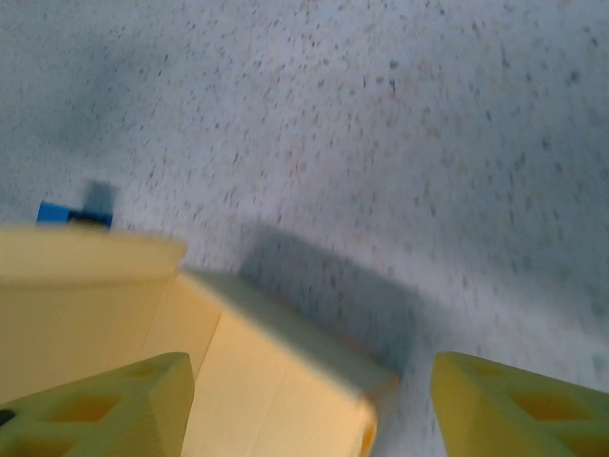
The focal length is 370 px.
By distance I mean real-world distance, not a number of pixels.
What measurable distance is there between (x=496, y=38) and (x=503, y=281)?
3.93 inches

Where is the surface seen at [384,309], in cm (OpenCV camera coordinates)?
(3.4, 3.4, 16.3)

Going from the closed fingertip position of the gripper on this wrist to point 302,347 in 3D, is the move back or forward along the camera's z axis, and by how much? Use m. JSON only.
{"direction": "forward", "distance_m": 0.049}

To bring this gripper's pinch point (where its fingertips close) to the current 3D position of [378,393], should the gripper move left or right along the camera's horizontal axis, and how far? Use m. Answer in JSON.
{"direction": "right", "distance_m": 0.025}

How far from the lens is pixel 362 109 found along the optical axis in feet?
0.591

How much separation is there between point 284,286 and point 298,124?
0.085 metres

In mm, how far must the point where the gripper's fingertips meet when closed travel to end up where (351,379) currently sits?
44

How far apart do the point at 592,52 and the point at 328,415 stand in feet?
0.585

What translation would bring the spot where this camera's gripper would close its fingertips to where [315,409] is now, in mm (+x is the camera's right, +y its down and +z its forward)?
(3, 46, 76)

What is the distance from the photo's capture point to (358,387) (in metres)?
0.125

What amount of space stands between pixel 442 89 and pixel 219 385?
18.2 centimetres

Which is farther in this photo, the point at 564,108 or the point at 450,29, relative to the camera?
the point at 450,29

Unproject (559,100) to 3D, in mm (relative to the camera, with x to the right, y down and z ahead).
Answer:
(96, -50, 139)

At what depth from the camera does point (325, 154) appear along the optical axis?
18.7 cm

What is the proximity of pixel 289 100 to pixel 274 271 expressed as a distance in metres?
0.093

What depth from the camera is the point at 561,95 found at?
0.139 meters

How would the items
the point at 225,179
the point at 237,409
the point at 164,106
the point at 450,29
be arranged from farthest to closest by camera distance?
the point at 164,106 → the point at 225,179 → the point at 237,409 → the point at 450,29

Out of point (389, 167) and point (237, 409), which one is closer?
point (389, 167)

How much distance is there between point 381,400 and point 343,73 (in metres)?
0.151

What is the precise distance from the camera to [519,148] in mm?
144

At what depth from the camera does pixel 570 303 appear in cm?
13.0

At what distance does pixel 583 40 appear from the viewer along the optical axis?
0.138m

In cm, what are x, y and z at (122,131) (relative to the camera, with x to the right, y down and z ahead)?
(-13.7, -7.5, 27.7)

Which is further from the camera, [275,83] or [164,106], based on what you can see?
[164,106]

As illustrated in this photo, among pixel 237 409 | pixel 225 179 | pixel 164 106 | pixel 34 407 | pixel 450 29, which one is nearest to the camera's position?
pixel 34 407

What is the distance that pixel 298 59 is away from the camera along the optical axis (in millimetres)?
203

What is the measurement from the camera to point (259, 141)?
21.0 centimetres
